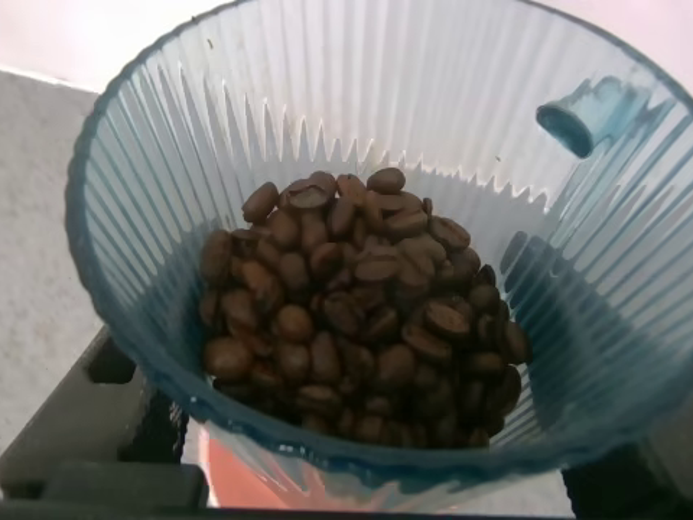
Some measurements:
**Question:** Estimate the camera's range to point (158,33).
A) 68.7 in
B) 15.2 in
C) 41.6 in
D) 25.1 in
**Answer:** B

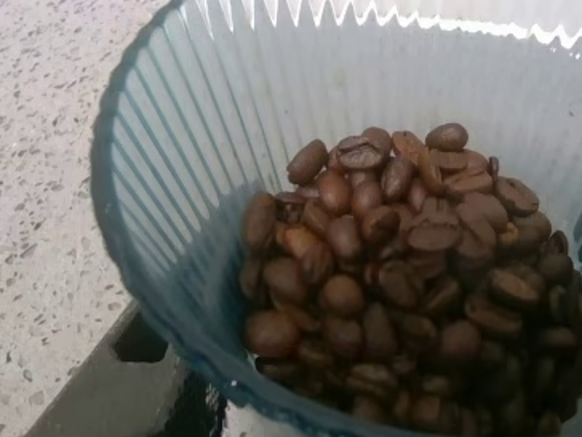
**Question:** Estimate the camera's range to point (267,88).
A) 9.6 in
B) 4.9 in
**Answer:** B

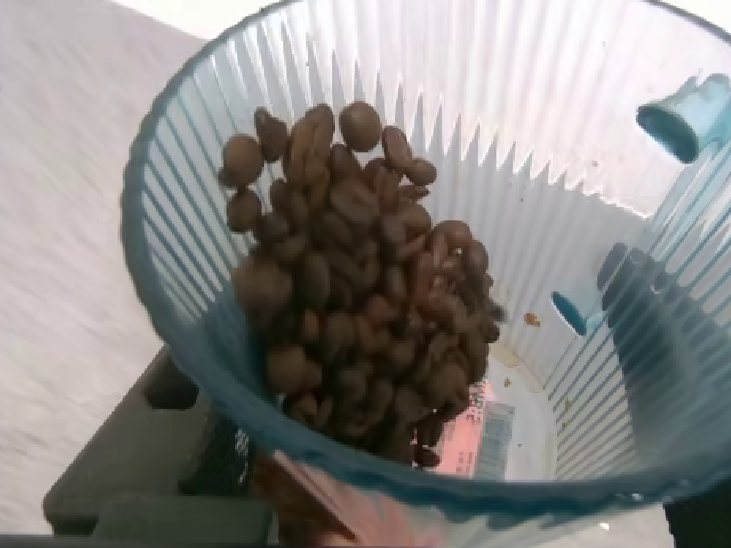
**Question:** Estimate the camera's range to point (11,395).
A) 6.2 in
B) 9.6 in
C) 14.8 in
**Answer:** B

